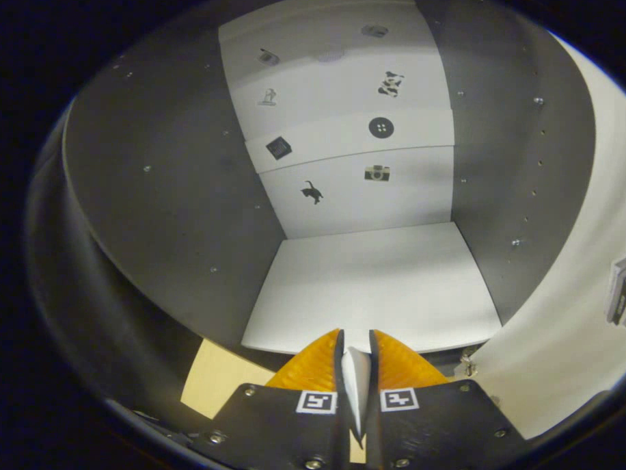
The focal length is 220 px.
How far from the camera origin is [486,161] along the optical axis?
19.6 cm

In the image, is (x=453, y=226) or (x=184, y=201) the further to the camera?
(x=453, y=226)

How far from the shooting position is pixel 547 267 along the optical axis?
10.4cm

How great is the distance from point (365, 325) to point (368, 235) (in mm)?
201

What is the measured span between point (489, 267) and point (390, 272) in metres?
0.146

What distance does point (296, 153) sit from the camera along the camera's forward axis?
371 mm

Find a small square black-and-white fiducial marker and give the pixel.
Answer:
[316, 403]

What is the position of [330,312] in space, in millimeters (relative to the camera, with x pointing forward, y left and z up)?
(290, -21, -121)

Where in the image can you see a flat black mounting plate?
(277, 427)

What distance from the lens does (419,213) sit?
0.389 m

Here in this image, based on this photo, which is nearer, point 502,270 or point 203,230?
point 502,270

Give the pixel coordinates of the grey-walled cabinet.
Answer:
(168, 195)

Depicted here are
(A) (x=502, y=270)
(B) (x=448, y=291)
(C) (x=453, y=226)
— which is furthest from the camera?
(C) (x=453, y=226)

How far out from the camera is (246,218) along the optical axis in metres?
0.365

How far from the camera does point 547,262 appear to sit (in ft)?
0.341

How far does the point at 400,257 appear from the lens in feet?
1.086

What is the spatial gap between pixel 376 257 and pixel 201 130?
0.356 meters

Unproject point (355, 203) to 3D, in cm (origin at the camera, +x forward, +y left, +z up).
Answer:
(41.0, -7.7, 6.8)

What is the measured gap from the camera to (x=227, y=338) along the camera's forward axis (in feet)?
0.853

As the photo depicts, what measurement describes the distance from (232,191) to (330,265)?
21.1cm
